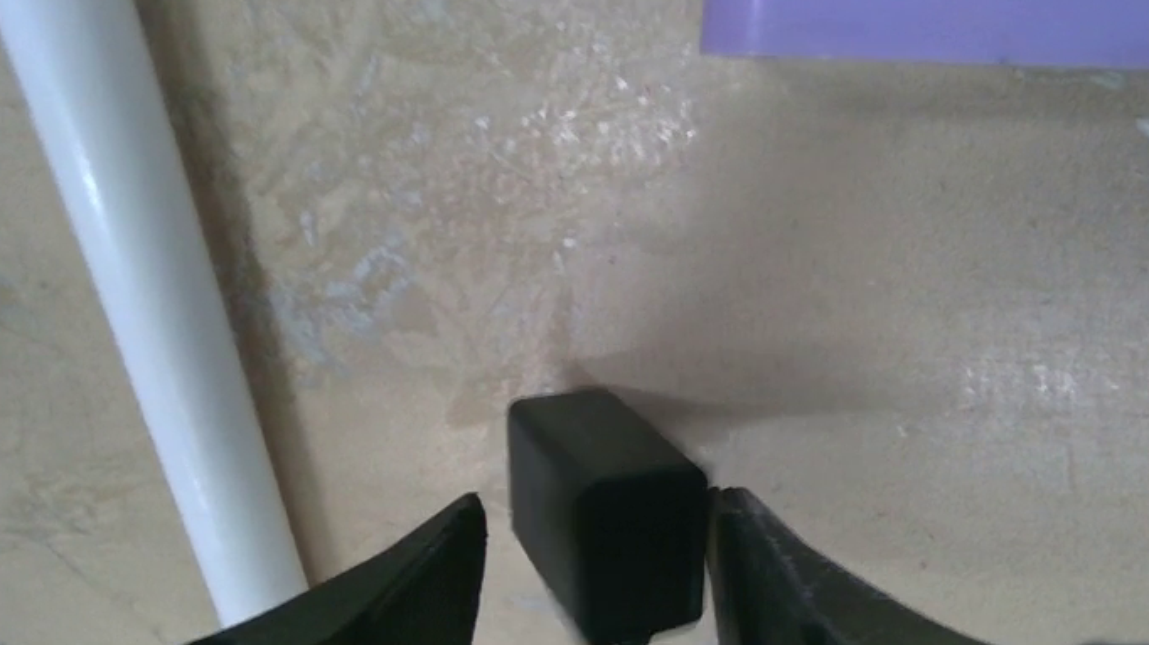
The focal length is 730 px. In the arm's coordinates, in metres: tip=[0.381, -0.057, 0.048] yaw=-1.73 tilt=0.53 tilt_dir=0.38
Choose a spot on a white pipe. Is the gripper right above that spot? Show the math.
White pipe: at (157, 303)
Going straight down, the gripper lands at: (607, 497)
Error right in the picture ≈ -0.116 m
Error up in the picture ≈ 0.029 m
Picture right, in the arm's axes = (cos(yaw), sin(yaw)) = (cos(-1.73), sin(-1.73)) = (-0.159, -0.987)
Picture up, in the arm's axes = (-sin(yaw), cos(yaw)) = (0.987, -0.159)
Move = error right · picture right + error up · picture up = -0.116 · (-0.159, -0.987) + 0.029 · (0.987, -0.159) = (0.047, 0.110) m
Goal = tip + move = (0.381, -0.057) + (0.047, 0.110) = (0.428, 0.053) m
Distance to move = √(0.047² + 0.110²) = 0.120 m
Lined up (within 0.02 m)? 0.120 ≥ 0.02, so no
